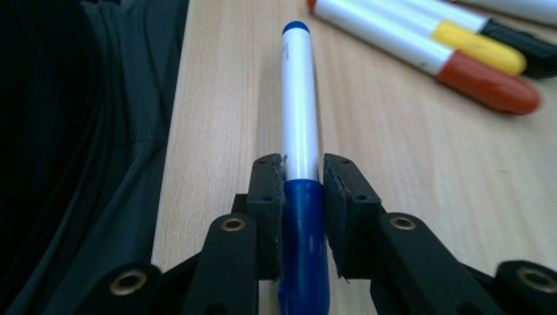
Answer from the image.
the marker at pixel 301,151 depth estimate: 104 millimeters
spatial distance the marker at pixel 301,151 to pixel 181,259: 65 millimeters
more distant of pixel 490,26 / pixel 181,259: pixel 490,26
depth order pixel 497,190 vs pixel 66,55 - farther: pixel 66,55
